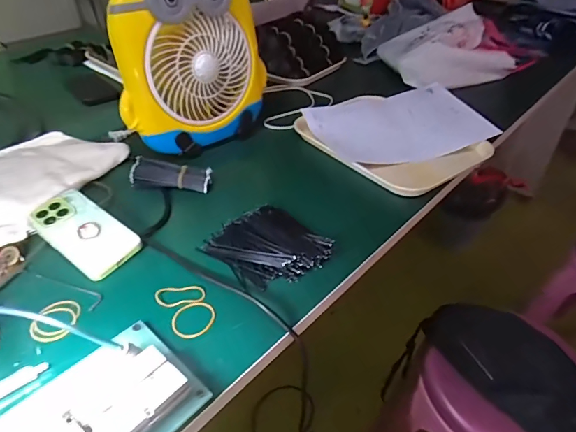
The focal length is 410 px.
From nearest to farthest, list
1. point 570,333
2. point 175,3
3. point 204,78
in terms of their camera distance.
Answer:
point 175,3 < point 204,78 < point 570,333

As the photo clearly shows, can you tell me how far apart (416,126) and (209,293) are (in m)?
0.502

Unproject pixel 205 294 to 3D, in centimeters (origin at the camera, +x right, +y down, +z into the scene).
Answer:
(-9.4, 8.9, 46.3)

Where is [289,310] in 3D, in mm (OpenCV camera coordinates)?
(1, 103, 448)

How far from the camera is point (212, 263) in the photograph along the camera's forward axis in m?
0.503

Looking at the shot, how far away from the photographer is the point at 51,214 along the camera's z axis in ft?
1.754

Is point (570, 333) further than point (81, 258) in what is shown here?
Yes

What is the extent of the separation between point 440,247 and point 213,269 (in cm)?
119.3

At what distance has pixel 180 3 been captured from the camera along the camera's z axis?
58.5cm

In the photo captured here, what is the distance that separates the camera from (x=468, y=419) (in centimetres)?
64.1

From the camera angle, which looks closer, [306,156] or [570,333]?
[306,156]

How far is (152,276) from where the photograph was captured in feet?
1.616

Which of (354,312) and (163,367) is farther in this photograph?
(354,312)

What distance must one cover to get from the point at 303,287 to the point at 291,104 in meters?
0.768

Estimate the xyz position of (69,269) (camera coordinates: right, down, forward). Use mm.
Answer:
(-265, 65, 496)

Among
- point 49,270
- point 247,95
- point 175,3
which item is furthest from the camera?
point 247,95

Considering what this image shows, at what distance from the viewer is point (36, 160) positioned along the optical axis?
0.643m

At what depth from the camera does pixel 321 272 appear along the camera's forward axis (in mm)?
488

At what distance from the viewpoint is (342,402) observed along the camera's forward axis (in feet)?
4.027

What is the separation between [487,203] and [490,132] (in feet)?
2.794

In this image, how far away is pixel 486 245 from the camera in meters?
1.467

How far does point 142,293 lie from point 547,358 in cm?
61.4

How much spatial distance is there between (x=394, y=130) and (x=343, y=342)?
0.829m
